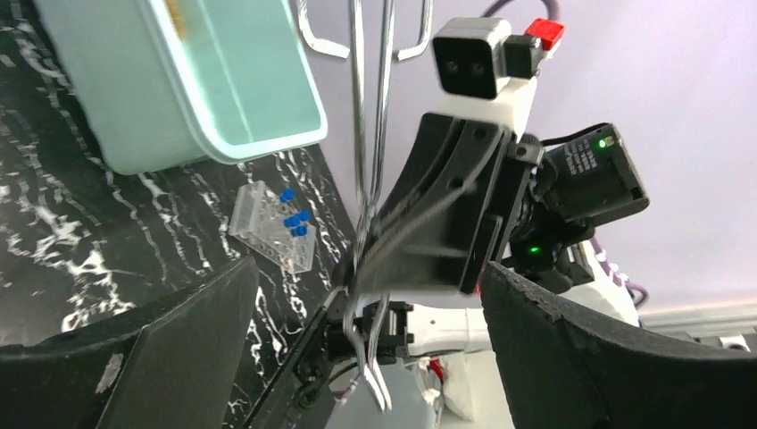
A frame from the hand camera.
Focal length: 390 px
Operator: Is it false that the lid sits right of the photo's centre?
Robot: yes
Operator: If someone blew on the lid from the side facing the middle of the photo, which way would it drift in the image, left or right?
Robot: left
